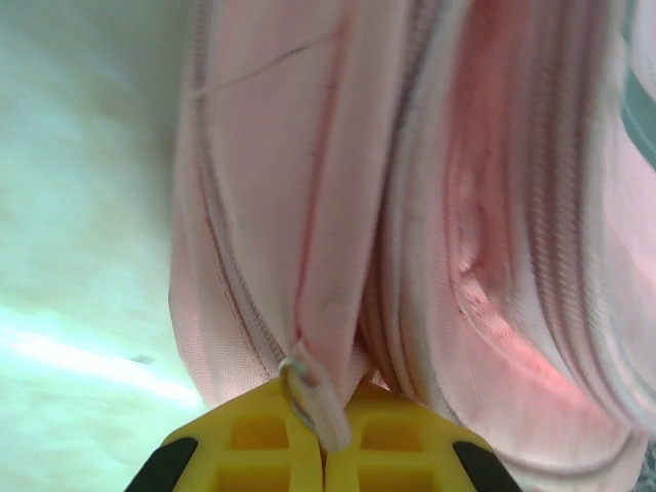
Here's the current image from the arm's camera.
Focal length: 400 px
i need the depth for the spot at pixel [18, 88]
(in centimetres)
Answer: roughly 13.4cm
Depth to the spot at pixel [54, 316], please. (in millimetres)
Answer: roughly 161mm
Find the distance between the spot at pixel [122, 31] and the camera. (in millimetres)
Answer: roughly 144mm
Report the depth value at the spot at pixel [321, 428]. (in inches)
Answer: roughly 2.6in
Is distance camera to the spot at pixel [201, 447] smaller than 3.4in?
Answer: yep
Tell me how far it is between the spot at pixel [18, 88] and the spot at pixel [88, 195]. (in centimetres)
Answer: roughly 4.1cm
